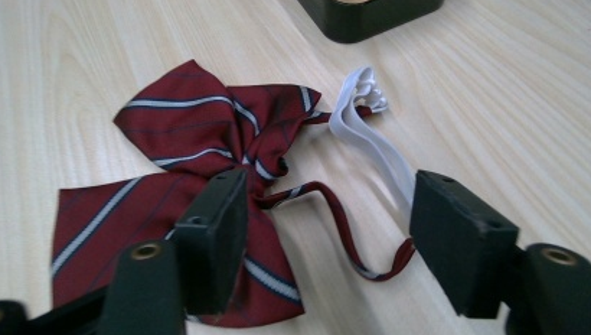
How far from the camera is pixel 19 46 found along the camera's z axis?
0.214m

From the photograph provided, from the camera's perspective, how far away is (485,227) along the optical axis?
6.7cm

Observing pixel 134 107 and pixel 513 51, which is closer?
pixel 134 107

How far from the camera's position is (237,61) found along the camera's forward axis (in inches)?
7.95

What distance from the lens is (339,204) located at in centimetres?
15.3

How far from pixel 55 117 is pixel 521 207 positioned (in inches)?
10.49

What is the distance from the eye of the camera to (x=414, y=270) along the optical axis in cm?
14.4

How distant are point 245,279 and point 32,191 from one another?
130 millimetres

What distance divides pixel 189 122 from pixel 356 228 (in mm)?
106

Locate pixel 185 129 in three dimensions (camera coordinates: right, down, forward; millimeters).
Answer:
(-60, -21, 172)

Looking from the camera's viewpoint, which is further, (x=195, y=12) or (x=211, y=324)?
(x=195, y=12)

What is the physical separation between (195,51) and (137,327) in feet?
0.633

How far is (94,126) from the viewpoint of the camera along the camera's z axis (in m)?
0.185

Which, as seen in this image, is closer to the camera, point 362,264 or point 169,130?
point 362,264

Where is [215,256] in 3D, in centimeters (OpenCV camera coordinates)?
(-1.8, 2.0, 7.0)

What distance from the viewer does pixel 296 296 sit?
12.8 centimetres

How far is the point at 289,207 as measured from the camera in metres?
0.160
